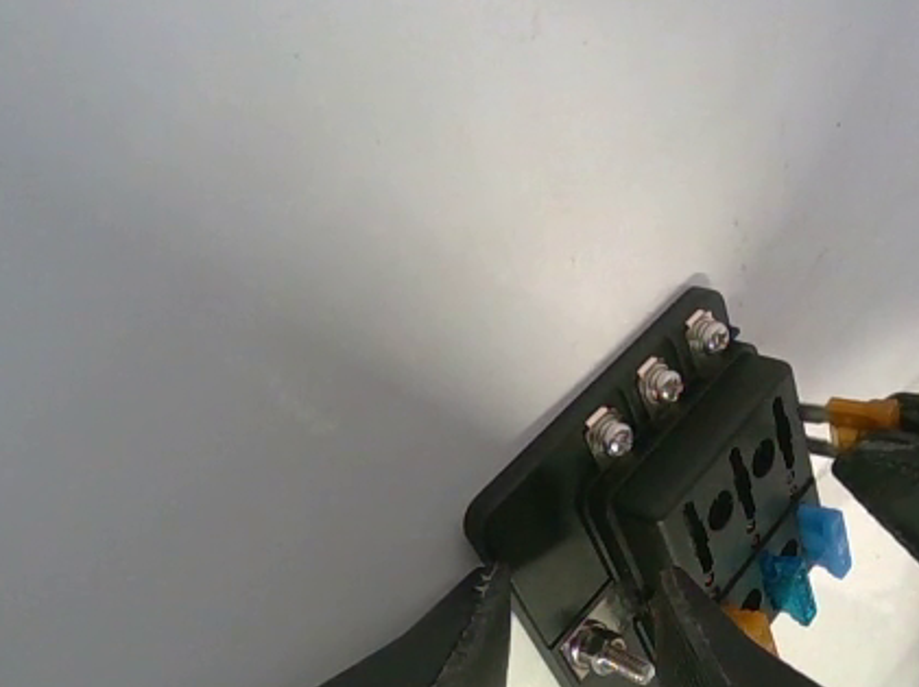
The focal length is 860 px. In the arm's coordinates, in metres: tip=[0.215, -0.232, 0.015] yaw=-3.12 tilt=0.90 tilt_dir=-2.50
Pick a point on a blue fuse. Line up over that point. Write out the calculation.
Blue fuse: pixel (821, 524)
Where the gripper would land: (541, 573)
Offset right in the image ≈ 0.058 m
Offset up in the image ≈ -0.003 m
Image right, in the arm's axes = (cos(yaw), sin(yaw)) = (cos(-3.12), sin(-3.12)) = (-1.000, -0.022)
Image up, in the arm's axes = (-sin(yaw), cos(yaw)) = (0.022, -1.000)
Move = offset right · image right + offset up · image up = 0.058 · (-1.000, -0.022) + (-0.003) · (0.022, -1.000) = (-0.058, 0.002) m
Target = tip + move = (0.215, -0.232) + (-0.058, 0.002) = (0.157, -0.230) m
Distance to move = √((-0.058)² + 0.002²) = 0.058 m
Lined up before moving (within 0.02 m)? 0.058 ≥ 0.02, so no
